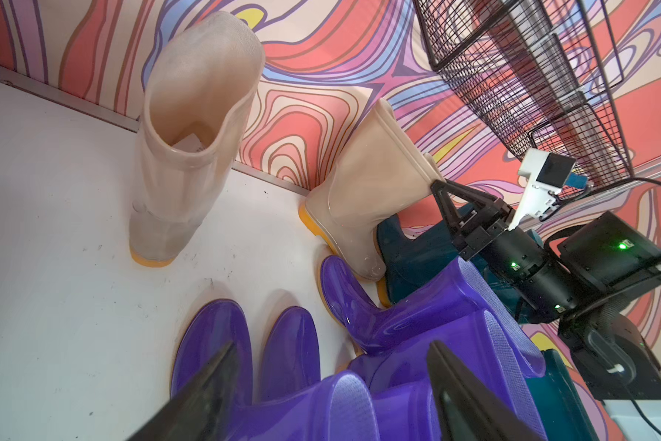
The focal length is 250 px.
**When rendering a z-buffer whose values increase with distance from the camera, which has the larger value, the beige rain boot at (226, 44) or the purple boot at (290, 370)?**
the purple boot

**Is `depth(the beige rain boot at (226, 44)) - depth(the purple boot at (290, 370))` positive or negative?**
negative

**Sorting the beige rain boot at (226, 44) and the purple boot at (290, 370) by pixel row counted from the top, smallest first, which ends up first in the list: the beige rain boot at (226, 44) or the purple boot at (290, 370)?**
the beige rain boot

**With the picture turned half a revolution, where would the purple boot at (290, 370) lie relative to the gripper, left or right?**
right

